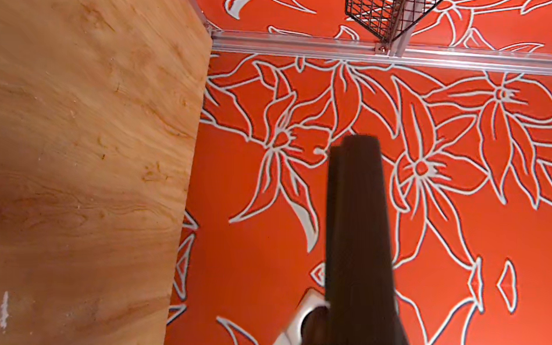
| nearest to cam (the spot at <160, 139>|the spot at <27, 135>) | the spot at <27, 135> |
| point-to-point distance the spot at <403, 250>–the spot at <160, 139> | 48.9 centimeters |
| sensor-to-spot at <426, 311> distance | 76.0 centimeters |
